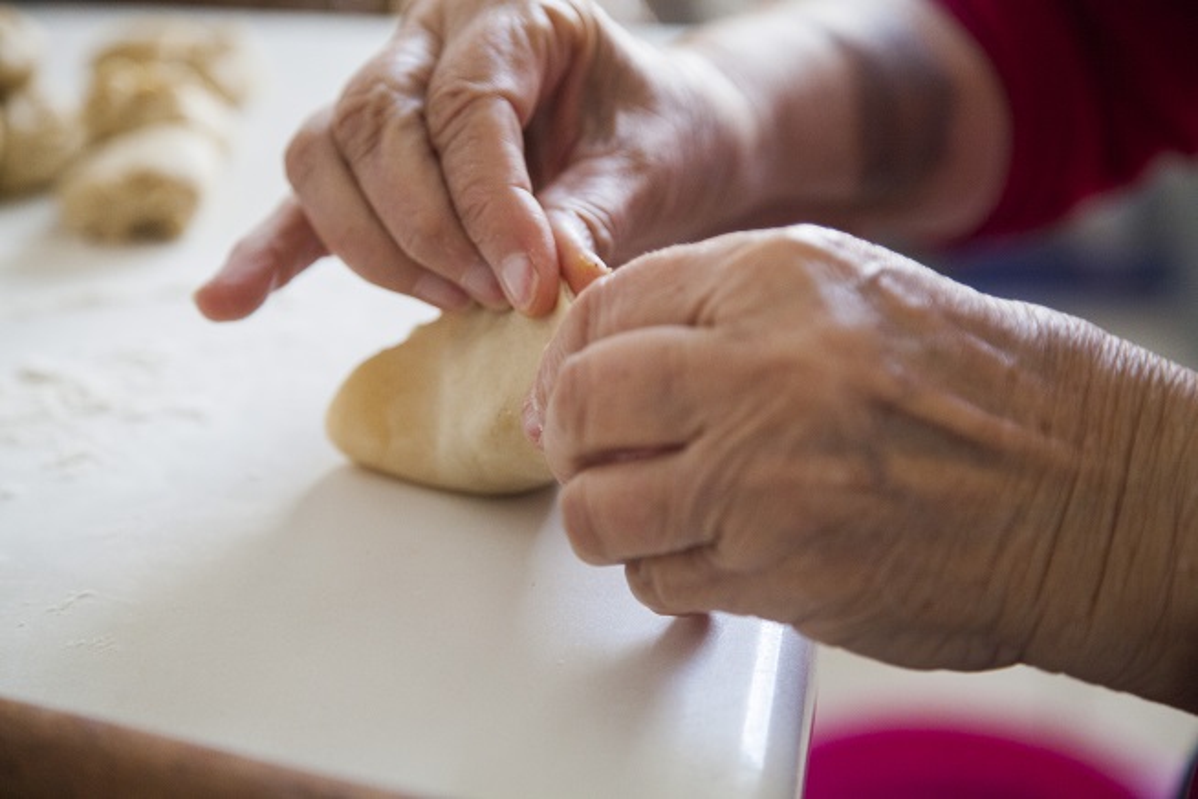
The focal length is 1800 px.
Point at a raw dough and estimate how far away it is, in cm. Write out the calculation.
Pixel: (449, 404)
Opposite edges: (341, 449), (568, 305)
Size in pixels = √((568 − 341)² + (449 − 305)²) = 269 px
Physical size ≈ 7.0 cm
Depth = focal length × physical size ÷ size in pixels = 1800 × 7.0 ÷ 269 = 46.8 cm
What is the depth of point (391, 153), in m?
0.462
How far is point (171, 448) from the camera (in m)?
0.488
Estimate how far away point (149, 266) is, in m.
0.594
